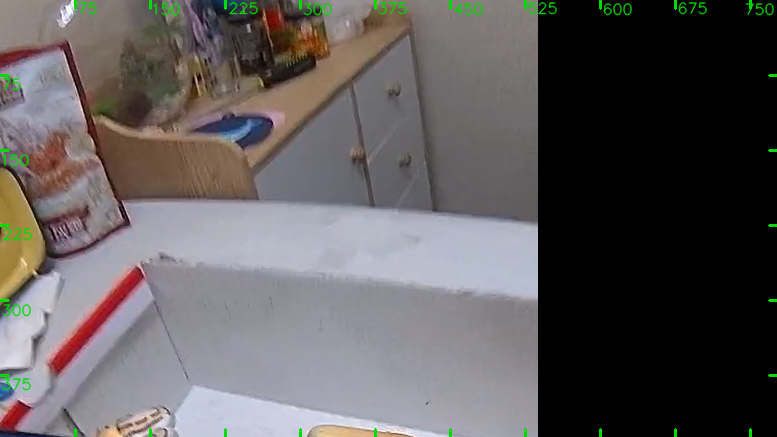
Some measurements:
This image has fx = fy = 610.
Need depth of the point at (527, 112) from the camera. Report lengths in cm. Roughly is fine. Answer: 107 centimetres
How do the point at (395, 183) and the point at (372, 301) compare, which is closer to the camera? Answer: The point at (372, 301)
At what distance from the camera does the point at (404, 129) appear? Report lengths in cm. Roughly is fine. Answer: 109 centimetres
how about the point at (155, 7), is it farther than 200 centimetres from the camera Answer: No
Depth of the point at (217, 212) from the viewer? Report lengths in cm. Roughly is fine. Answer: 65 centimetres
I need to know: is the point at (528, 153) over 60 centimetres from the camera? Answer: Yes
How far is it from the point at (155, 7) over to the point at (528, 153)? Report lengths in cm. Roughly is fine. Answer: 73 centimetres
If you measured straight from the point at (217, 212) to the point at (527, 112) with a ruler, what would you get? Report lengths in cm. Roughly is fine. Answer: 70 centimetres
